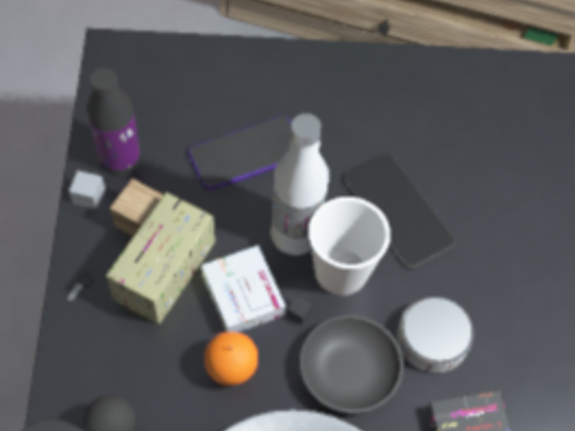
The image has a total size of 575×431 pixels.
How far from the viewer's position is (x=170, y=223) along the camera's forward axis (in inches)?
44.50

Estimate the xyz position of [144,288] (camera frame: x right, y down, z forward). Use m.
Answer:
(-0.161, 0.083, 1.088)

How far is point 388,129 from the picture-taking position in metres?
1.29

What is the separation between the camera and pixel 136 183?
3.863ft

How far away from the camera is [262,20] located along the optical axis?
2327 mm

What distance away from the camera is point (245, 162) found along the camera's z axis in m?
1.25

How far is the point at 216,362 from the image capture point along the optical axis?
1.06 m

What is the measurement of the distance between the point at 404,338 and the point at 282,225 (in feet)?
0.64

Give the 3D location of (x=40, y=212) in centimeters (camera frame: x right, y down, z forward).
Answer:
(-53.4, -0.5, 209.1)

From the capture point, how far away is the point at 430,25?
6.660ft

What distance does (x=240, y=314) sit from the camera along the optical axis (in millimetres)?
1118
